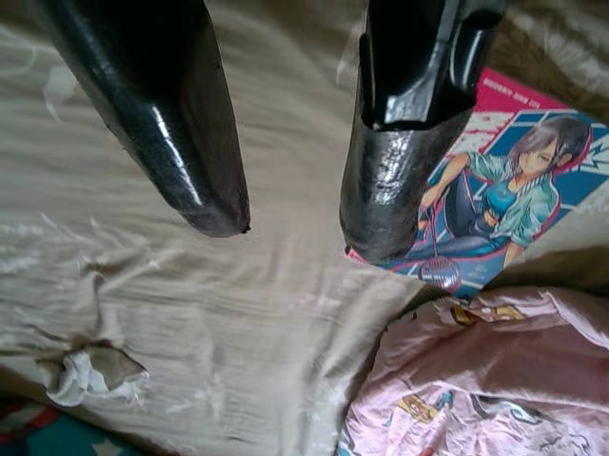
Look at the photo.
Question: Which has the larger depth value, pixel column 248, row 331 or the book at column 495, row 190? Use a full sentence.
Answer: Seen from the camera, of pixel column 248, row 331 and the book at column 495, row 190 the further one is pixel column 248, row 331.

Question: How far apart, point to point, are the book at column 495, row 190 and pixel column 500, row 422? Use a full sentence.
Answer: The estimated distance from pixel column 500, row 422 to the book at column 495, row 190 is 42.2 centimetres.

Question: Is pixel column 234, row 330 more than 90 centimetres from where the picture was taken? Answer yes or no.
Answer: No

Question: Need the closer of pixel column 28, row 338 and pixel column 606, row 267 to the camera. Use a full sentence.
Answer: Of the two, pixel column 28, row 338 and pixel column 606, row 267, the one nearest the camera is pixel column 606, row 267.

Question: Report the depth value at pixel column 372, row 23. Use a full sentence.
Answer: The distance from the camera to pixel column 372, row 23 is 6.6 centimetres.

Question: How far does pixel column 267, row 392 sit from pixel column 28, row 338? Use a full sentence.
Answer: The distance separating pixel column 28, row 338 and pixel column 267, row 392 is roughly 40.1 centimetres.

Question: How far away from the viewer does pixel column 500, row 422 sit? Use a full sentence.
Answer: From where the picture was taken, pixel column 500, row 422 is about 57.1 centimetres away.

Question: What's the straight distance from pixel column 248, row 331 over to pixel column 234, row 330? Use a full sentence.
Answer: The Euclidean distance from pixel column 248, row 331 to pixel column 234, row 330 measures 2.1 centimetres.

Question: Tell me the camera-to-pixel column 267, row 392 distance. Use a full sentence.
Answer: The camera sees pixel column 267, row 392 at a depth of 64.6 centimetres.

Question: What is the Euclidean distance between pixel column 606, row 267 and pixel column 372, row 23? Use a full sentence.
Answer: Pixel column 372, row 23 lies at a distance from pixel column 606, row 267 of about 43.9 centimetres.

